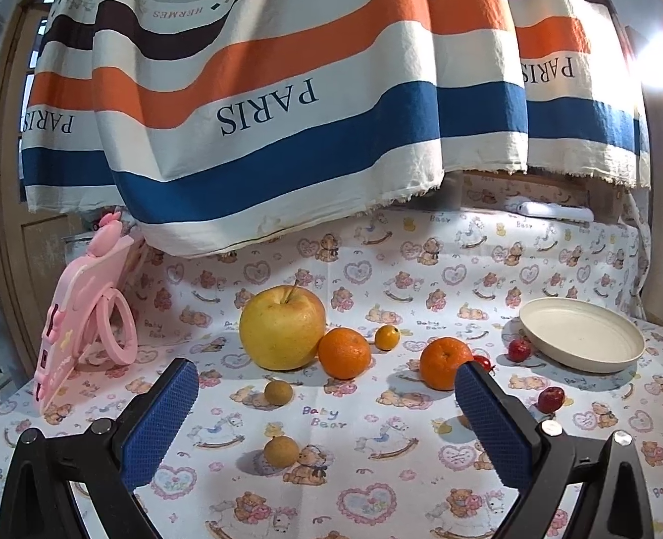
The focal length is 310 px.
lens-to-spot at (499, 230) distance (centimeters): 36.7
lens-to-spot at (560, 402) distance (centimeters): 18.6
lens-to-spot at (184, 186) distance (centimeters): 32.3
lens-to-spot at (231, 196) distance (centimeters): 33.1
